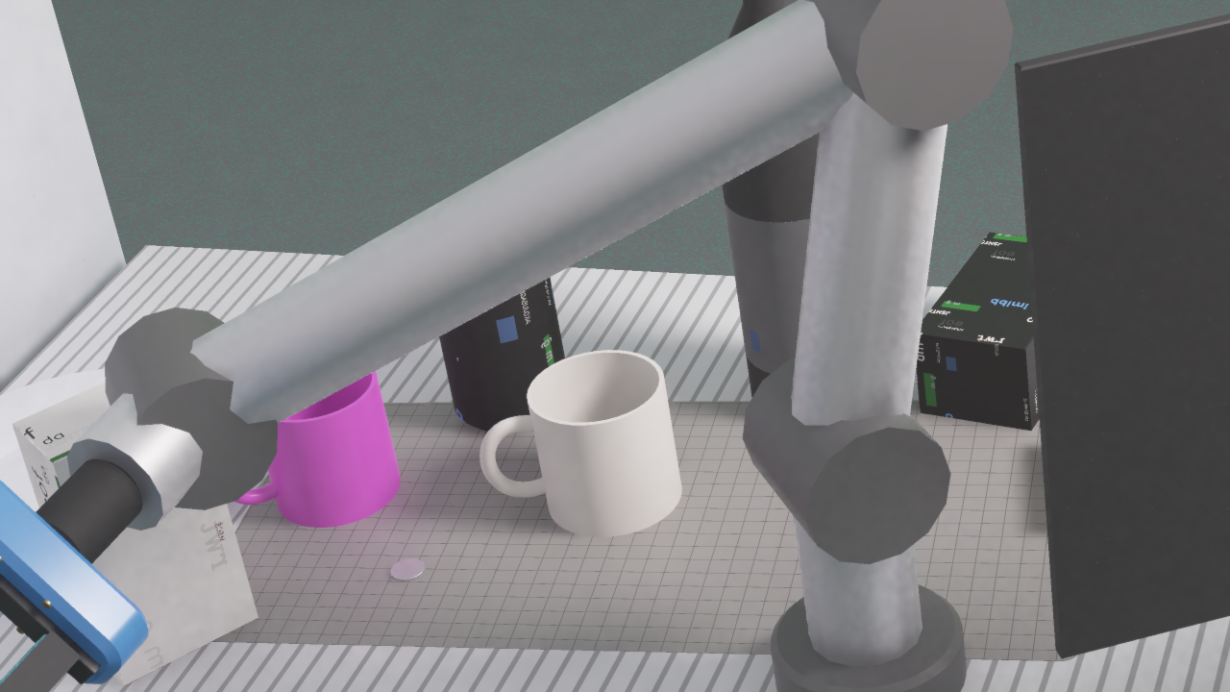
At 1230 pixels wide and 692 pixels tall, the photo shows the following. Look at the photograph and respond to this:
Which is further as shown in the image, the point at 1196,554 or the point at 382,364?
the point at 382,364

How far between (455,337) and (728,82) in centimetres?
47.3

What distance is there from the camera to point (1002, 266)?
5.393ft

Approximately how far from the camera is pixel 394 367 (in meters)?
1.77

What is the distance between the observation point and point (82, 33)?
4069 mm

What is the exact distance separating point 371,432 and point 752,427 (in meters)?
0.35

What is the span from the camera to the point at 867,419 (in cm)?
127.4

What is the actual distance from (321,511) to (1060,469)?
22.85 inches

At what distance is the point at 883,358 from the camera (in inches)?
49.66

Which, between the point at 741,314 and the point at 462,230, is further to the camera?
the point at 741,314

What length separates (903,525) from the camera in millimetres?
1298

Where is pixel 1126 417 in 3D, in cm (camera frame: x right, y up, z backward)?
(24.4, -3.4, -118.3)

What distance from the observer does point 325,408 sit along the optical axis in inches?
65.28

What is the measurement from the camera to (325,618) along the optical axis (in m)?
1.52

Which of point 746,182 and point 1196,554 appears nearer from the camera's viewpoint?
point 1196,554

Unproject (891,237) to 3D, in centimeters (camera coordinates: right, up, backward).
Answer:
(13.7, 5.4, -123.0)

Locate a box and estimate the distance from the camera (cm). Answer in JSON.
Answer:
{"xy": [982, 341], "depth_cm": 156.8}

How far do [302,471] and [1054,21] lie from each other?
86.84 inches
